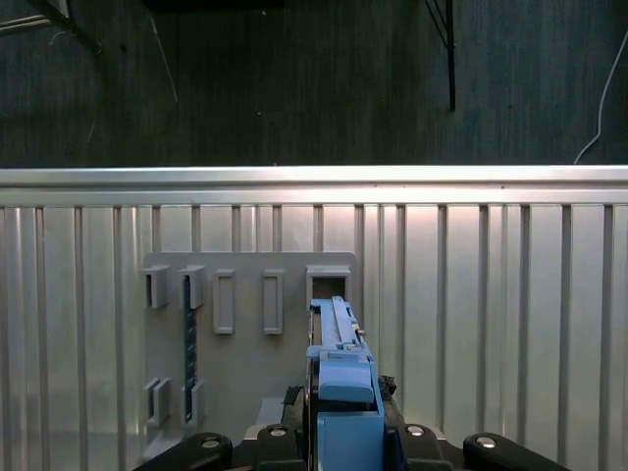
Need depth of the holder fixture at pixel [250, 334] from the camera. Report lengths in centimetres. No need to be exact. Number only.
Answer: 37
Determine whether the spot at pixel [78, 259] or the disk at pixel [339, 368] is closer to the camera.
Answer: disk at pixel [339, 368]
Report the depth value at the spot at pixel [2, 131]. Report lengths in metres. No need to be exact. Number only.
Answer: 1.21
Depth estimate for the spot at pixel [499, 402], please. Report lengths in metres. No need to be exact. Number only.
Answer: 0.38
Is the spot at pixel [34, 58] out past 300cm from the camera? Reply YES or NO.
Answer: NO
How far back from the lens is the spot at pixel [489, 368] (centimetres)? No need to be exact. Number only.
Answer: 37
